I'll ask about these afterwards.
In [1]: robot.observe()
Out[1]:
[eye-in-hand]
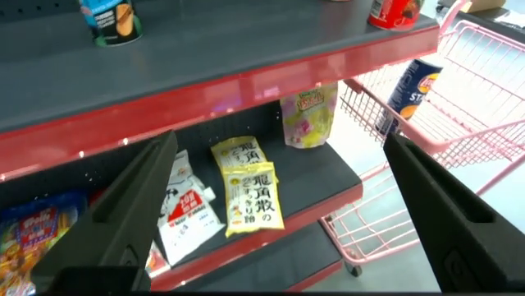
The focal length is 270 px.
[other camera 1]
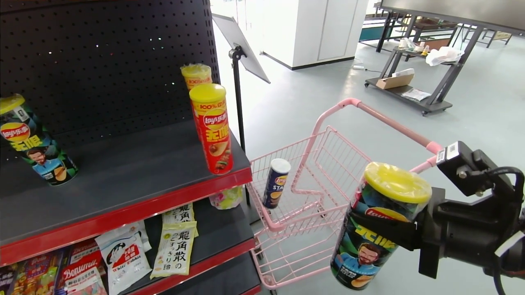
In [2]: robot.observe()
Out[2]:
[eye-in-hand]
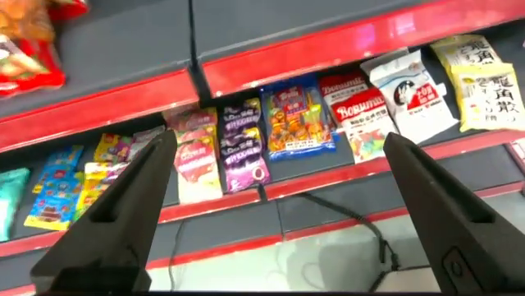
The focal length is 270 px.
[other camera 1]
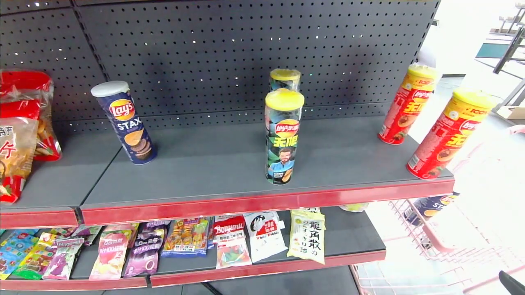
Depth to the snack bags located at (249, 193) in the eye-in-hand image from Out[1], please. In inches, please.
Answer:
25.6
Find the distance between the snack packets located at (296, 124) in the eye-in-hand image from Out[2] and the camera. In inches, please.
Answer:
26.3
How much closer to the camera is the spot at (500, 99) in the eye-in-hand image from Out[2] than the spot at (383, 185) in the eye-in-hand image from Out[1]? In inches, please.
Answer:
27.9
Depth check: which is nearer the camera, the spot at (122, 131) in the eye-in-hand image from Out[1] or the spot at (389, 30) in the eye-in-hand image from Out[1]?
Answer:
spot at (122, 131) in the eye-in-hand image from Out[1]
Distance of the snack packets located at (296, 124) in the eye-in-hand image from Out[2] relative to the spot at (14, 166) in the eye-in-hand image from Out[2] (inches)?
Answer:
32.8
